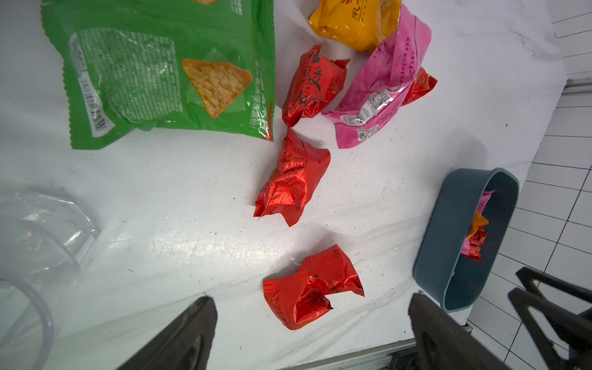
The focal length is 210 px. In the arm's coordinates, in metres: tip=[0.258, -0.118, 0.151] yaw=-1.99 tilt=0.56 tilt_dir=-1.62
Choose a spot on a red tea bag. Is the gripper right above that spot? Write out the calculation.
Red tea bag: pixel (284, 197)
Where the gripper would land: (234, 205)
Error right in the image ≈ 0.045 m
Error up in the image ≈ 0.007 m
Image right, in the arm's axes = (cos(yaw), sin(yaw)) = (cos(-1.99), sin(-1.99)) = (-0.407, -0.913)
Image up, in the arm's axes = (-sin(yaw), cos(yaw)) = (0.913, -0.407)
Move = error right * image right + error up * image up = 0.045 * (-0.407, -0.913) + 0.007 * (0.913, -0.407) = (-0.012, -0.044) m
New position = tip + move = (0.258, -0.118) + (-0.012, -0.044) = (0.246, -0.162) m
Length of the move = sqrt((-0.012)^2 + (-0.044)^2) = 0.046 m
Lined up (within 0.02 m)? 0.046 >= 0.02, so no
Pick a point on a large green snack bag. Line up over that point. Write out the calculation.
Large green snack bag: pixel (124, 44)
Where the gripper would land: (234, 205)
Error right in the image ≈ -0.058 m
Error up in the image ≈ 0.113 m
Image right, in the arm's axes = (cos(yaw), sin(yaw)) = (cos(-1.99), sin(-1.99)) = (-0.407, -0.913)
Image up, in the arm's axes = (-sin(yaw), cos(yaw)) = (0.913, -0.407)
Move = error right * image right + error up * image up = -0.058 * (-0.407, -0.913) + 0.113 * (0.913, -0.407) = (0.127, 0.007) m
New position = tip + move = (0.258, -0.118) + (0.127, 0.007) = (0.385, -0.111) m
Length of the move = sqrt(0.127^2 + 0.007^2) = 0.127 m
Lined up before the move (within 0.02 m)? 0.127 >= 0.02, so no
